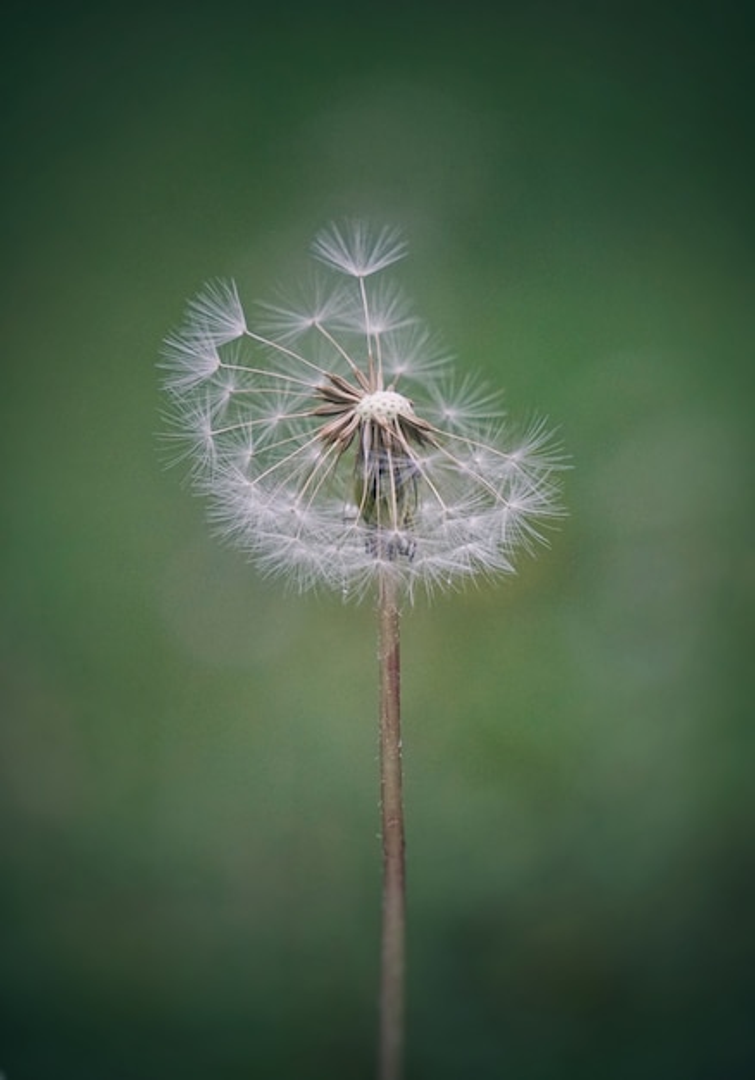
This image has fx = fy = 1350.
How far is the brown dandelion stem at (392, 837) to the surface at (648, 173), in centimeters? Roughly 10.7 cm.
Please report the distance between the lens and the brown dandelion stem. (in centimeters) Roughly 14.0 cm.
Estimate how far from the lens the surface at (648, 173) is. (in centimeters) Roughly 19.5 cm.
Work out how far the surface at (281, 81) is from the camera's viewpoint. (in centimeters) Roughly 19.6 cm.
